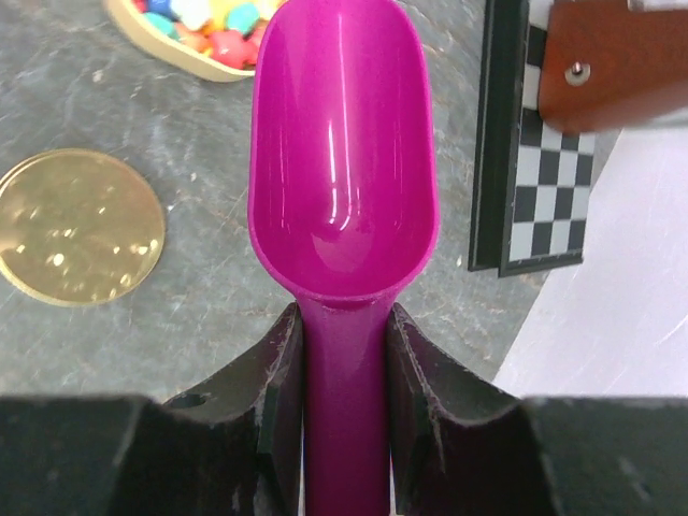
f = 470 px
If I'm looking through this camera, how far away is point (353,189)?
About 157 millimetres
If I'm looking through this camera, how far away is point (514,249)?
About 440 millimetres
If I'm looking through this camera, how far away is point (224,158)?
About 299 millimetres
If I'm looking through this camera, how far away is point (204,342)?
About 310 millimetres
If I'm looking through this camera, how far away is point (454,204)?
About 434 millimetres
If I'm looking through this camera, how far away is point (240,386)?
About 82 millimetres
